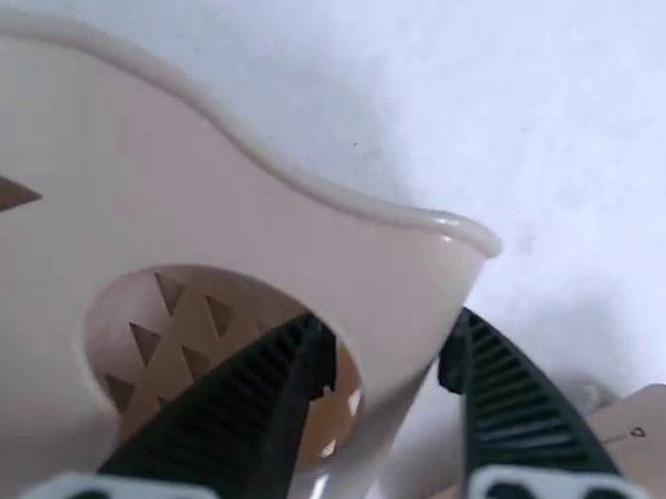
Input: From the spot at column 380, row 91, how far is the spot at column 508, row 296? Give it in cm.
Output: I get 7.2 centimeters.
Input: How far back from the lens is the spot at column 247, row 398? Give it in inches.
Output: Its depth is about 4.1 inches.
